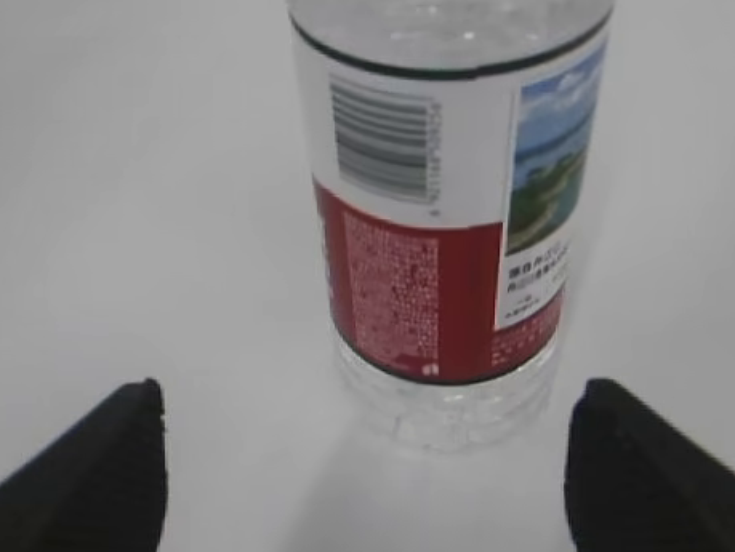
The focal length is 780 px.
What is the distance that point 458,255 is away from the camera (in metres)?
0.168

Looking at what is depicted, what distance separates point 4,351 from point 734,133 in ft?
0.957

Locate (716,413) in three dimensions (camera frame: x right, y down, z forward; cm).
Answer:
(10.2, 4.0, 23.3)

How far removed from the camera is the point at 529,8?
0.134 m

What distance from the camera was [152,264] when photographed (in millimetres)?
290

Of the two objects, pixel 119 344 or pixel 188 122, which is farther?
pixel 188 122

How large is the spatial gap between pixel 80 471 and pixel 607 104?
0.306 m

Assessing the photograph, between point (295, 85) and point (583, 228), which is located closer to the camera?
point (583, 228)

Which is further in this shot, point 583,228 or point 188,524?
point 583,228

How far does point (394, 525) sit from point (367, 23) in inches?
5.34

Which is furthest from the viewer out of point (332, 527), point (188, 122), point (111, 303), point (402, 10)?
point (188, 122)

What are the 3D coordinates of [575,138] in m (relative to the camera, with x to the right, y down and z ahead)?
(0.042, -0.028, 0.159)

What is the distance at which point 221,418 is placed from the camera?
0.241 meters

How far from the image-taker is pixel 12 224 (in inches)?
12.19

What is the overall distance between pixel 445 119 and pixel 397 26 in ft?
0.062

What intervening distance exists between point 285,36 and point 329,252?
0.243 m

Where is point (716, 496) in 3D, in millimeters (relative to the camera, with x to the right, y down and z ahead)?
(36, 23, 83)

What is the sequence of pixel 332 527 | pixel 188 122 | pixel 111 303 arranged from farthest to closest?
pixel 188 122, pixel 111 303, pixel 332 527

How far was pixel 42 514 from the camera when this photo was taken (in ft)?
0.266

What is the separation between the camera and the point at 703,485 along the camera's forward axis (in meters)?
0.086

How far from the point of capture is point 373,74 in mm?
141

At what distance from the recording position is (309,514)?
0.218 metres

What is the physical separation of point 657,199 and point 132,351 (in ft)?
0.655
